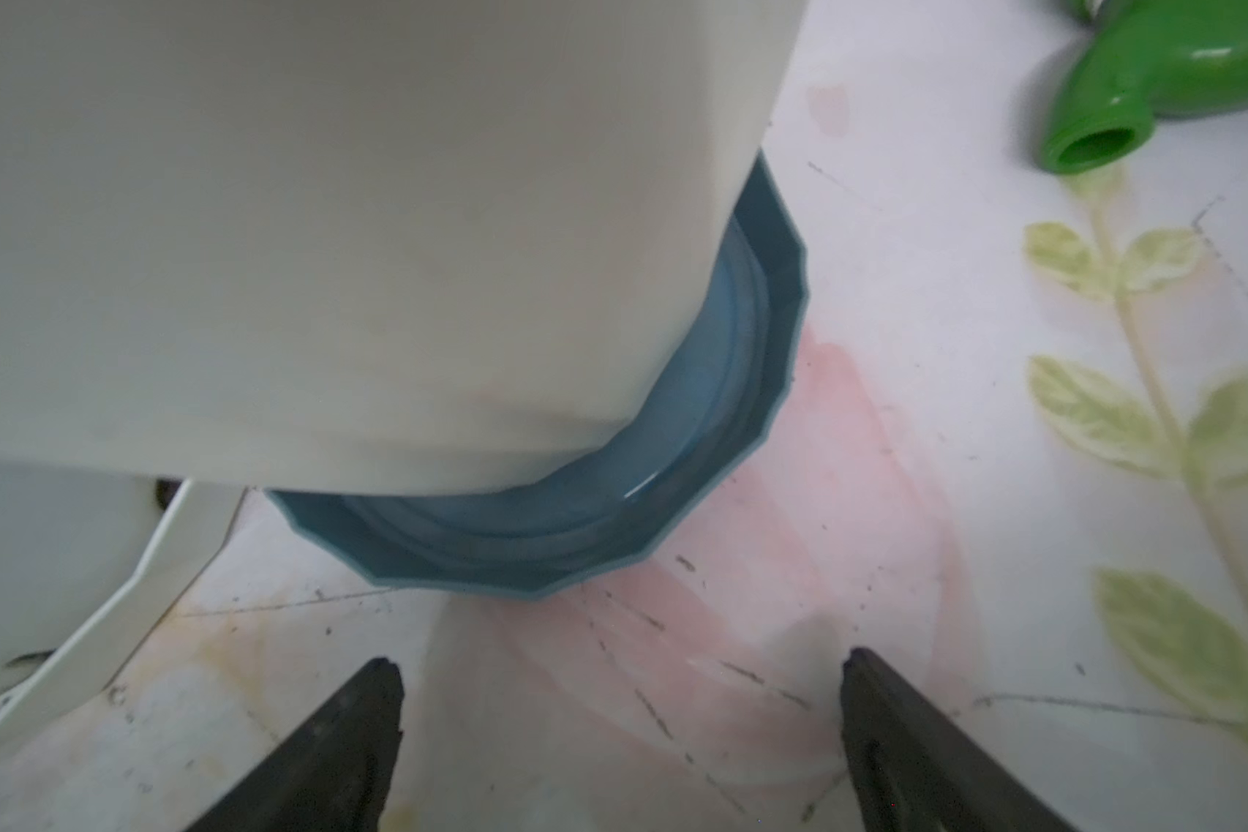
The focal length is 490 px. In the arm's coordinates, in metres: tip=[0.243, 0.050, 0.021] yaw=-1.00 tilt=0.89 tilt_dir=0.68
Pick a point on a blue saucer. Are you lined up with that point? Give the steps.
Blue saucer: at (756, 394)
Spot straight below the gripper: (624, 673)
Gap right in the picture ≈ 0.033 m
Gap up in the picture ≈ 0.055 m
Picture right, in the arm's axes = (cos(yaw), sin(yaw)) = (cos(-1.00), sin(-1.00)) = (0.540, -0.841)
Picture up, in the arm's axes = (-sin(yaw), cos(yaw)) = (0.841, 0.540)
Move = gap right × picture right + gap up × picture up = 0.033 × (0.540, -0.841) + 0.055 × (0.841, 0.540) = (0.064, 0.002) m
New position = tip + move = (0.243, 0.050) + (0.064, 0.002) = (0.307, 0.052) m
Distance to move = √(0.064² + 0.002²) = 0.064 m
Lined up (within 0.02 m)? 0.064 ≥ 0.02, so no
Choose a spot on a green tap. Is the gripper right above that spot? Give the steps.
Green tap: at (1173, 59)
Spot straight below the gripper: (624, 673)
Gap right in the picture ≈ 0.138 m
Gap up in the picture ≈ 0.126 m
Picture right, in the arm's axes = (cos(yaw), sin(yaw)) = (cos(-1.00), sin(-1.00)) = (0.540, -0.841)
Picture up, in the arm's axes = (-sin(yaw), cos(yaw)) = (0.841, 0.540)
Move = gap right × picture right + gap up × picture up = 0.138 × (0.540, -0.841) + 0.126 × (0.841, 0.540) = (0.180, -0.048) m
New position = tip + move = (0.243, 0.050) + (0.180, -0.048) = (0.423, 0.002) m
Distance to move = √(0.180² + (-0.048)²) = 0.186 m
Lined up (within 0.02 m)? 0.186 ≥ 0.02, so no
